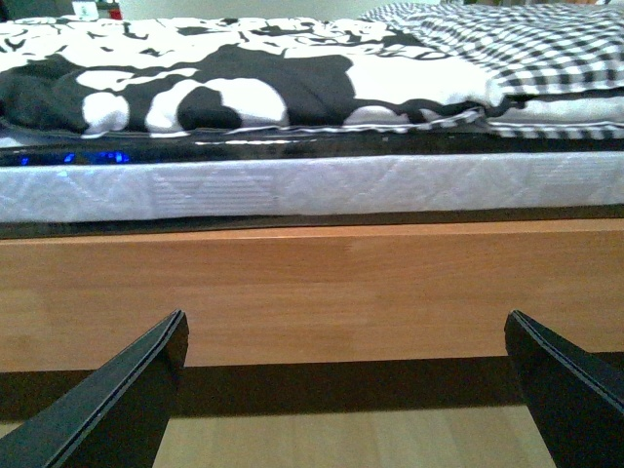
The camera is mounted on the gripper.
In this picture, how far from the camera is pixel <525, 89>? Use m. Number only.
0.351
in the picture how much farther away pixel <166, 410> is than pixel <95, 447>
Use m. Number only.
0.023
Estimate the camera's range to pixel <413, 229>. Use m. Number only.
0.355
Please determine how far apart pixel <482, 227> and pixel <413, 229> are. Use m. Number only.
0.066
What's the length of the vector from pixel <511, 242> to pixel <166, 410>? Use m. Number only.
0.346
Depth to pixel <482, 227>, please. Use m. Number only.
0.360
